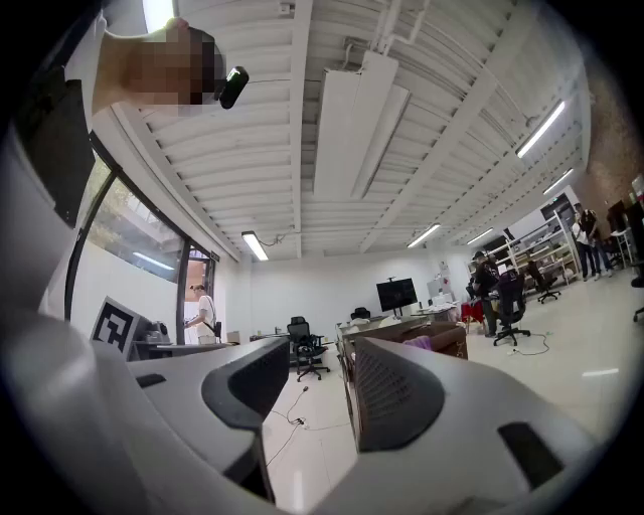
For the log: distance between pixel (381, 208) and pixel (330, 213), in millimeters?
roughly 1047 mm
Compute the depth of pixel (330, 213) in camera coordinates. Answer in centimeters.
roughly 275 cm
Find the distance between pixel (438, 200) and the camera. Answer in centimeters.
roughly 276 cm
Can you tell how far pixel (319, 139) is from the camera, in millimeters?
roughly 1160 mm
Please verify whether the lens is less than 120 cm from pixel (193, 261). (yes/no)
no
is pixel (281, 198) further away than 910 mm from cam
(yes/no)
yes
